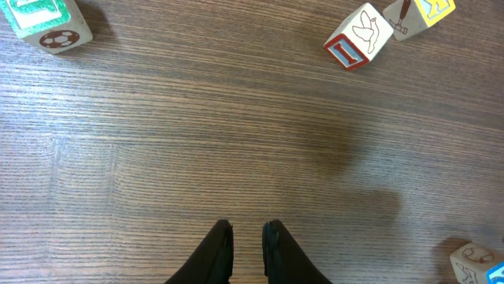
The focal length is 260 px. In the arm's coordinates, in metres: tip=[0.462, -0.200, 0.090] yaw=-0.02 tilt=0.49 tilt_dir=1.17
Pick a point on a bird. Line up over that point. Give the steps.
Bird: at (370, 34)
Where the gripper would land: (225, 187)
Gap right in the image ≈ 0.098 m
Gap up in the image ≈ 0.110 m
Image right, in the arm's axes = (cos(yaw), sin(yaw)) = (cos(-0.02), sin(-0.02)) = (1.000, -0.020)
Image up, in the arm's axes = (-sin(yaw), cos(yaw)) = (0.020, 1.000)
Move = gap right · image right + gap up · image up = 0.098 · (1.000, -0.020) + 0.110 · (0.020, 1.000) = (0.100, 0.108) m
New position = tip + move = (0.462, -0.200) + (0.100, 0.108) = (0.562, -0.092) m
Distance to move = √(0.100² + 0.108²) = 0.147 m
Lined up before the move (within 0.02 m)? 0.147 ≥ 0.02, so no
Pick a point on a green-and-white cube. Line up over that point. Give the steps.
Green-and-white cube: at (44, 21)
Where the gripper would land: (225, 187)
Gap right in the image ≈ -0.103 m
Gap up in the image ≈ 0.100 m
Image right, in the arm's axes = (cos(yaw), sin(yaw)) = (cos(-0.02), sin(-0.02)) = (1.000, -0.020)
Image up, in the arm's axes = (-sin(yaw), cos(yaw)) = (0.020, 1.000)
Move = gap right · image right + gap up · image up = -0.103 · (1.000, -0.020) + 0.100 · (0.020, 1.000) = (-0.101, 0.102) m
New position = tip + move = (0.462, -0.200) + (-0.101, 0.102) = (0.361, -0.098) m
Distance to move = √((-0.101)² + 0.102²) = 0.144 m
Lined up before the move (within 0.02 m)? 0.144 ≥ 0.02, so no
